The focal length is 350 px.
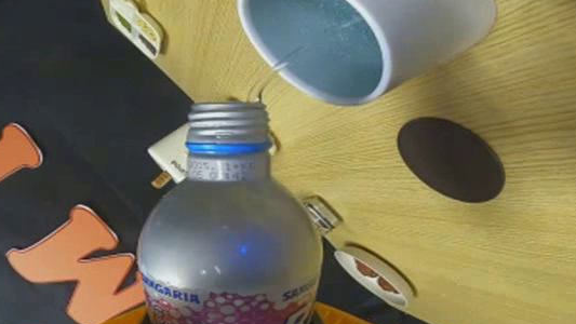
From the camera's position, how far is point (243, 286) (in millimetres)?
92

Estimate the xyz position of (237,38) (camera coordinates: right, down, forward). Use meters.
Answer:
(-0.041, -0.129, 0.300)

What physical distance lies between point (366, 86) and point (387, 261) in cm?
35.3

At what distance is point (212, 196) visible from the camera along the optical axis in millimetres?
100

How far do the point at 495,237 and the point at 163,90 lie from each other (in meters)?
0.65

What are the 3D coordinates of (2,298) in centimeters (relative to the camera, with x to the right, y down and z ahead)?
(-62.0, 34.7, 53.9)

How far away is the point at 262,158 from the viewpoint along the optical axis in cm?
10.7

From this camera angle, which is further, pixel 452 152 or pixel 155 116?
pixel 155 116

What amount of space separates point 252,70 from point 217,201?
0.829 feet

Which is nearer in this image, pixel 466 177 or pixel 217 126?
pixel 217 126

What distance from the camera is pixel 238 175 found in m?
0.10

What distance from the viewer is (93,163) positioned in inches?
24.75

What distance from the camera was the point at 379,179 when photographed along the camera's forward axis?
0.30m

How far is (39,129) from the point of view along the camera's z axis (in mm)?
576

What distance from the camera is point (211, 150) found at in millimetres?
101

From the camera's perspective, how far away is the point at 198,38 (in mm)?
357

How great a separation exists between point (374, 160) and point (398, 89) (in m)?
0.09

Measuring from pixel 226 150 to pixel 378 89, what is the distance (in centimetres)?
5.3

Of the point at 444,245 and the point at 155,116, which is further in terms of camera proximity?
the point at 155,116

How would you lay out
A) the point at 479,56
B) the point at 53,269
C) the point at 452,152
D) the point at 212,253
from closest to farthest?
1. the point at 212,253
2. the point at 479,56
3. the point at 452,152
4. the point at 53,269

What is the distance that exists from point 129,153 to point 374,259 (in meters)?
0.51

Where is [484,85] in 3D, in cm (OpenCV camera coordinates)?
(10.0, -4.4, 15.4)

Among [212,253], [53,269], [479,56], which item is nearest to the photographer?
[212,253]
